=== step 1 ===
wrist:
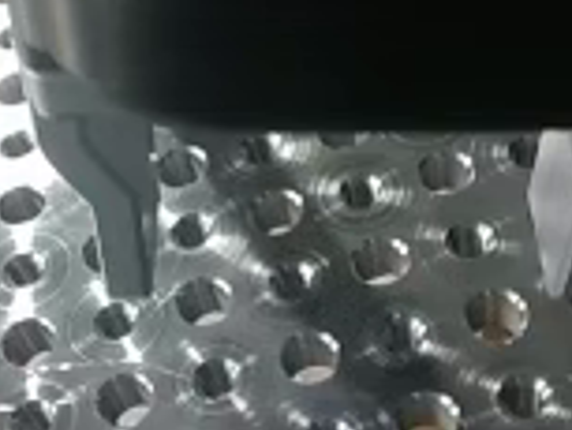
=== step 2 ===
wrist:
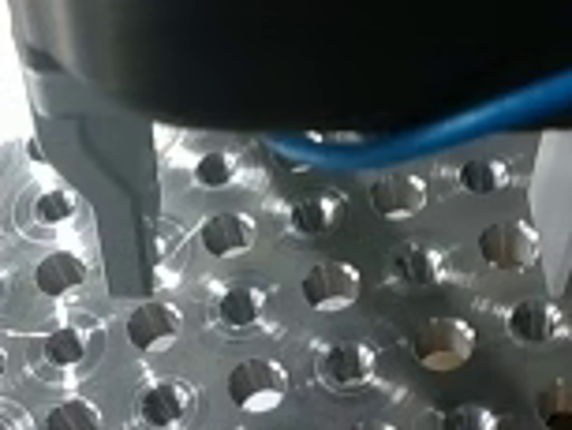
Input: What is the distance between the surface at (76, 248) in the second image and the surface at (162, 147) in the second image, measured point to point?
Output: 0.024 m
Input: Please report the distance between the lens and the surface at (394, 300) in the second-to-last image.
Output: 0.172 m
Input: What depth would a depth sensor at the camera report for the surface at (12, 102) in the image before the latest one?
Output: 0.210 m
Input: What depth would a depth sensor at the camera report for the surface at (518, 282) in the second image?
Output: 0.173 m
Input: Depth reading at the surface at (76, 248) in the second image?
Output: 0.189 m
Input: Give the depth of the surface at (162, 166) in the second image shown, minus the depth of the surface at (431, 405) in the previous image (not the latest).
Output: 0.034 m
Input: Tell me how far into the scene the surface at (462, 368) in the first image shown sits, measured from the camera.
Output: 0.164 m
